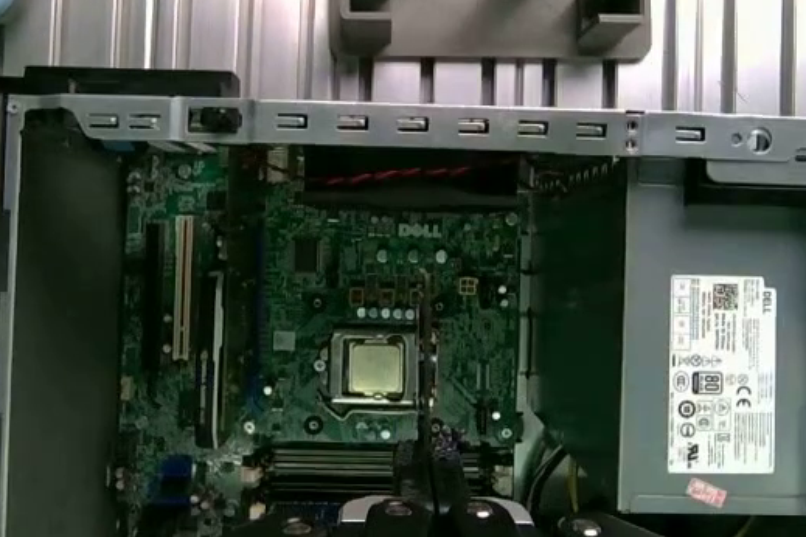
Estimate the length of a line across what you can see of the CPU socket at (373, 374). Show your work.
Physical size ~ 4.7 cm
Edges: (373, 329), (373, 405)
Size in pixels = 405 - 329 = 76 px
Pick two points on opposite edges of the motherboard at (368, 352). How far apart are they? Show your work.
Physical size ~ 24.2 cm
Edges: (123, 349), (516, 354)
Size in pixels = sqrt((516 - 123)**2 + (354 - 349)**2) = 393 px
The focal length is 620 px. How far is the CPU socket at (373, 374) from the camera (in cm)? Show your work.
Depth = focal length * physical size / size in pixels = 620 * 4.7 / 76 = 38.3 cm
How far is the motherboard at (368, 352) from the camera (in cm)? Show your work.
Depth = focal length * physical size / size in pixels = 620 * 24.2 / 393 = 38.2 cm
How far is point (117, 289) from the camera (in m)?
0.372
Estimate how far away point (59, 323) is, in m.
0.280
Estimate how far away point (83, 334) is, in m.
0.317
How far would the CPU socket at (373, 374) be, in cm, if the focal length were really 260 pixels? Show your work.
Depth = focal length * physical size / size in pixels = 260 * 4.7 / 76 = 16.1 cm
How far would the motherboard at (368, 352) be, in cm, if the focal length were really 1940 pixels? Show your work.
Depth = focal length * physical size / size in pixels = 1940 * 24.2 / 393 = 119.5 cm
